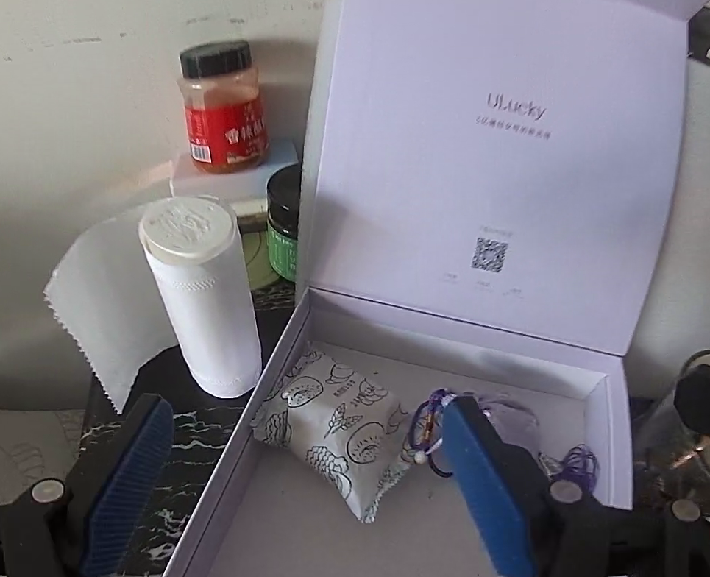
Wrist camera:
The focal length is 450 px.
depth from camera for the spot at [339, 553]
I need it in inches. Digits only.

10.4

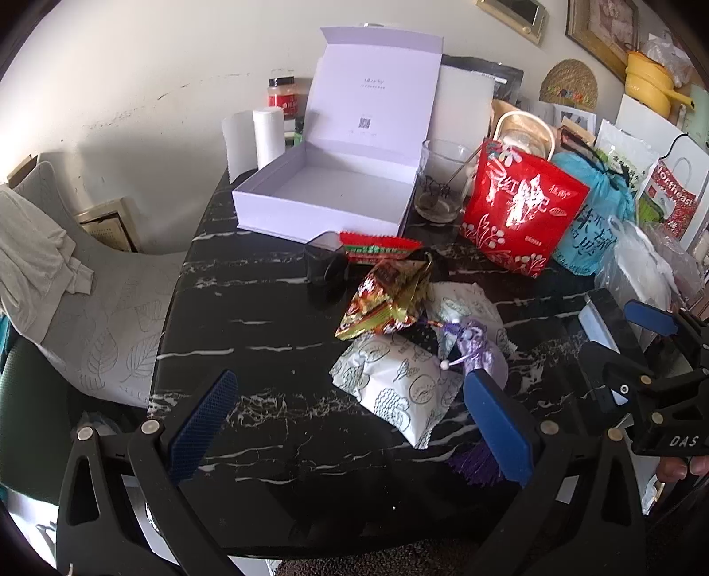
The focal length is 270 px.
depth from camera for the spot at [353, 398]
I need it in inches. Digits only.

10.2

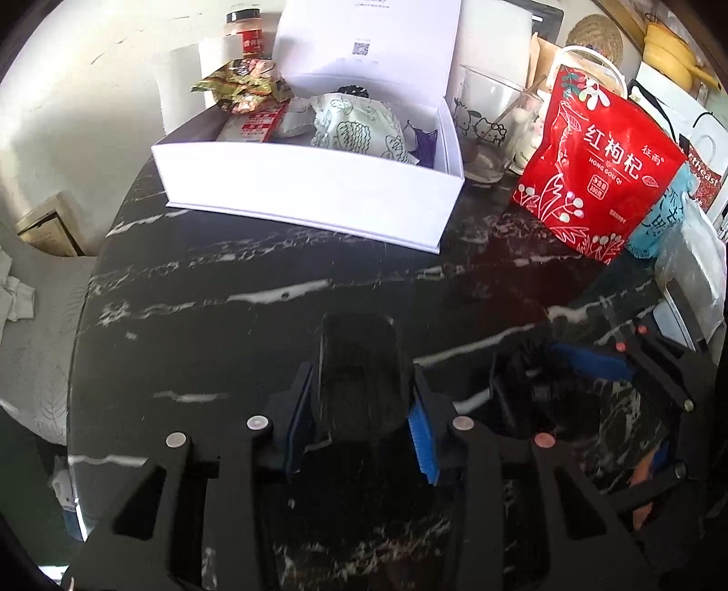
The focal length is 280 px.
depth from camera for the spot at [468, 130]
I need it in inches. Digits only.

9.7

